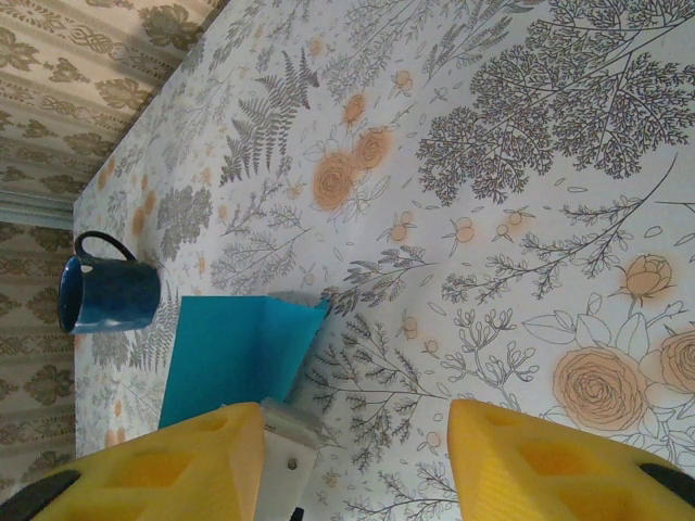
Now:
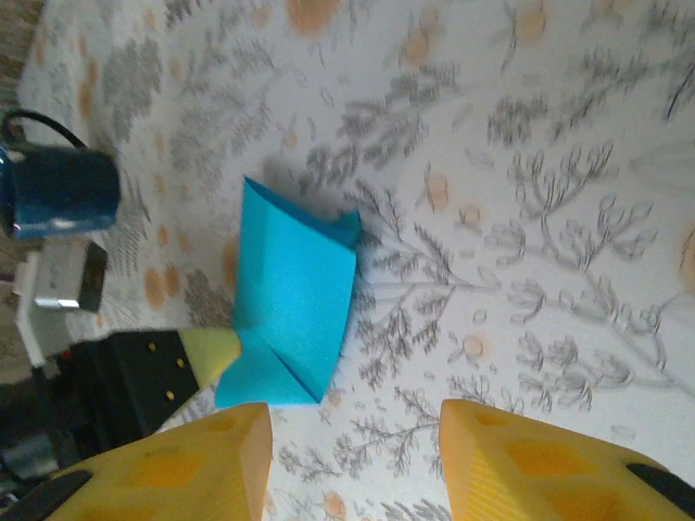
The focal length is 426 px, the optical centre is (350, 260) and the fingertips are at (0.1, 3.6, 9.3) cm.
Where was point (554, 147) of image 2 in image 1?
[480, 308]
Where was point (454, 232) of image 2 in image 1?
[421, 357]
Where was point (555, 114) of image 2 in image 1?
[480, 288]
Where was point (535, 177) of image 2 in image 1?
[470, 325]
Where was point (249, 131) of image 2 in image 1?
[278, 268]
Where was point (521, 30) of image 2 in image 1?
[460, 236]
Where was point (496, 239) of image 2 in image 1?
[448, 364]
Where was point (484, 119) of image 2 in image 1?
[440, 285]
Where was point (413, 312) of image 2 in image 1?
[393, 412]
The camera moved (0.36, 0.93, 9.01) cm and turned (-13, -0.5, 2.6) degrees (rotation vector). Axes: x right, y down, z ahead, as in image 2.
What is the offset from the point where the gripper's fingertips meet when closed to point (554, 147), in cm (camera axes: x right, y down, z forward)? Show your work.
Same point in image 1: (480, 308)
Lens distortion: small
With the camera's turn undone = (480, 308) rotated by (13, 0.5, -2.6) degrees = (484, 205)
Shift in x = 484 - 554 = -70 px
Pixels from centre = 484 - 350 = 134 px
Depth = (focal length * move right - pixels from centre * move ahead) / shift = (426 * 0.36 - 134 * 9.01) / (-70) = (153.36 - 1207.34) / (-70) = -1053.98 / (-70) = 15.1 cm
Right of the camera = (x - centre x) * depth / focal length = (554 - 350) * 15.1 / 426 = 7.2 cm
Down from the camera = (y - centre y) * depth / focal length = (147 - 260) * 15.1 / 426 = -4.0 cm
From the fingertips = (right, down, depth) - fingertips = (7.2, -4.0, 15.1) - (0.1, 3.6, 9.3) = (7.1, -7.6, 5.8) cm
Between the fingers? no
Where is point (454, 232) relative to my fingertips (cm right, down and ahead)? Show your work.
Same point in image 1: (421, 357)
Lens distortion: small
With the camera's turn undone = (421, 357) rotated by (13, 0.5, -2.6) degrees = (425, 256)
Shift in x = 425 - 454 = -29 px
Pixels from centre = 425 - 350 = 75 px
Depth = (focal length * move right - pixels from centre * move ahead) / shift = (426 * 0.36 - 75 * 9.01) / (-29) = (153.36 - 675.75) / (-29) = -522.39 / (-29) = 18.0 cm
Right of the camera = (x - centre x) * depth / focal length = (454 - 350) * 18.0 / 426 = 4.4 cm
Down from the camera = (y - centre y) * depth / focal length = (232 - 260) * 18.0 / 426 = -1.2 cm
From the fingertips = (right, down, depth) - fingertips = (4.4, -1.2, 18.0) - (0.1, 3.6, 9.3) = (4.3, -4.8, 8.7) cm
Between the fingers? no
